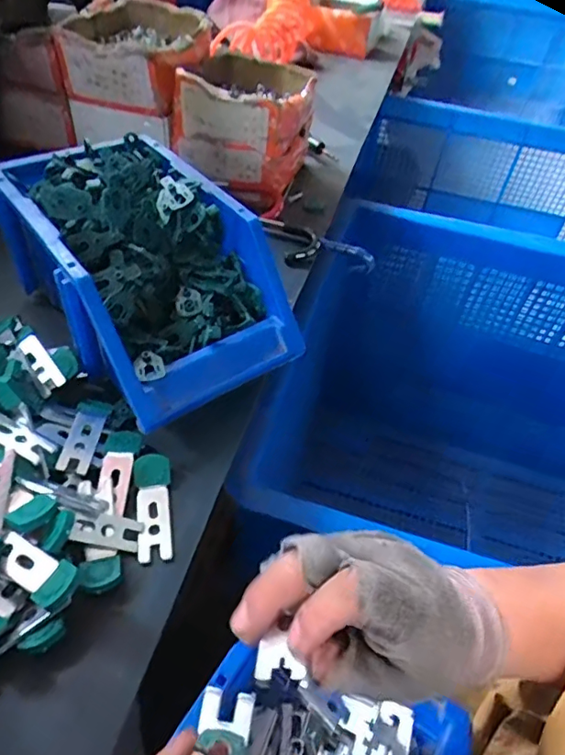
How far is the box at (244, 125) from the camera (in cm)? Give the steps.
Endpoints: (263, 61), (263, 217)
Actual size ~ 19.3 cm
Size in the image = 217 - 61 = 156 px
Focal length ~ 530 px
Depth = focal length * actual size / size in the image = 530 * 19.3 / 156 = 65.6 cm
